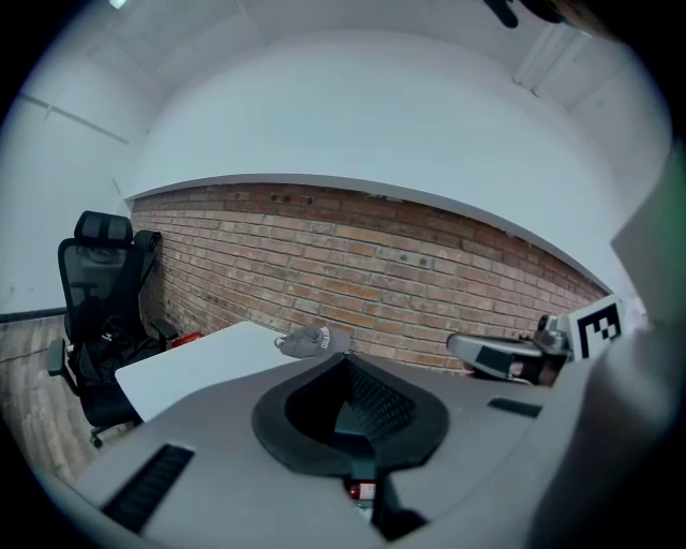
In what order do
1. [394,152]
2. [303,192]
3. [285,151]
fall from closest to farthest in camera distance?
[394,152]
[285,151]
[303,192]

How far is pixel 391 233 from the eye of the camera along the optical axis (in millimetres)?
649

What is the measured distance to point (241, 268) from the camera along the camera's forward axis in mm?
746

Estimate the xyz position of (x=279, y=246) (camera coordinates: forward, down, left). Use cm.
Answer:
(71.6, -13.1, 29.7)

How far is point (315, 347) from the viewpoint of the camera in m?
0.523

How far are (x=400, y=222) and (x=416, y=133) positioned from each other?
37.5cm

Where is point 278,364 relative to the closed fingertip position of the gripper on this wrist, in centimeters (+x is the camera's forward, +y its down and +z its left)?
(37.7, 25.2, 22.9)

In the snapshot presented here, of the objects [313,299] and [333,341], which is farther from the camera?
[313,299]

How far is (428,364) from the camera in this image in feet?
2.077

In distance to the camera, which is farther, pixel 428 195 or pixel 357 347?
pixel 357 347

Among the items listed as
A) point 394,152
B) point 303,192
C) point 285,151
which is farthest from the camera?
point 303,192

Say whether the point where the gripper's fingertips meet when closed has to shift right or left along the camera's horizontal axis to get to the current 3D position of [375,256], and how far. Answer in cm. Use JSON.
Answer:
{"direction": "right", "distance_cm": 12.6}

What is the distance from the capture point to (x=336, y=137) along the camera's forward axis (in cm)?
52.9

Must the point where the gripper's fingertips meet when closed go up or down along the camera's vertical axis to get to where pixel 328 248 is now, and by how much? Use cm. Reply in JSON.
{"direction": "up", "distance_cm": 16.5}

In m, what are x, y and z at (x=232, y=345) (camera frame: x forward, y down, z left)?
(0.502, 0.266, 0.412)

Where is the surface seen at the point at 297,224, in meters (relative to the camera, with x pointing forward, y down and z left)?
(0.703, -0.226, 0.208)

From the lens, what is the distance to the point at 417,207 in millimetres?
631

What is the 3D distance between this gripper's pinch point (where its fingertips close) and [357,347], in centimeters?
62.7

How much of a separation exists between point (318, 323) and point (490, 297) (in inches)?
31.64

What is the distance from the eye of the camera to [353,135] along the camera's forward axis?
52.0cm

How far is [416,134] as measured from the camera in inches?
19.11

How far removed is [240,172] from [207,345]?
0.732 metres

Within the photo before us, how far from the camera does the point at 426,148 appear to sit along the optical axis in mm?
484

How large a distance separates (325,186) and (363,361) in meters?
0.695

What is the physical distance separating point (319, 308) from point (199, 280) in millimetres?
783

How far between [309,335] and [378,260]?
41.1 cm

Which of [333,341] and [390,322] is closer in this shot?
[333,341]
